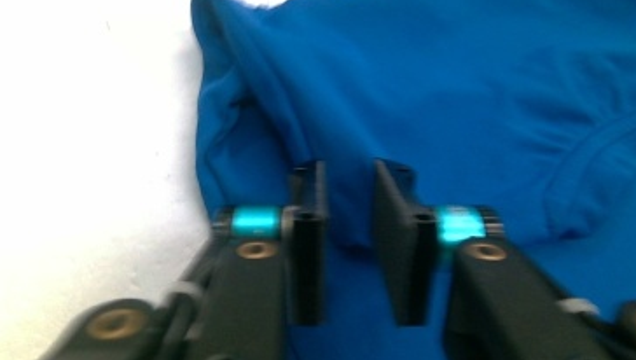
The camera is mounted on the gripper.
> Quick one: the blue shirt seen at (484, 91) or point (191, 177), which is farther out from the camera?
A) point (191, 177) B) the blue shirt seen at (484, 91)
B
> Quick one: point (367, 221) or point (179, 4), which is farther out from the camera?
A) point (179, 4) B) point (367, 221)
A
> Quick one: point (34, 79) or point (4, 249), which is farther out from the camera?
A) point (4, 249) B) point (34, 79)
B
> Quick one: point (247, 173) or point (182, 124), which is farther out from the camera?
A) point (182, 124) B) point (247, 173)
A
> How far are the blue shirt seen at (484, 91) and point (4, 249) from each other?
A) 17.7 centimeters B) 5.0 centimeters C) 9.4 centimeters
A
> Distance between point (247, 173) and point (182, 124) please
A) 3.9 centimeters B) 7.1 centimeters
A
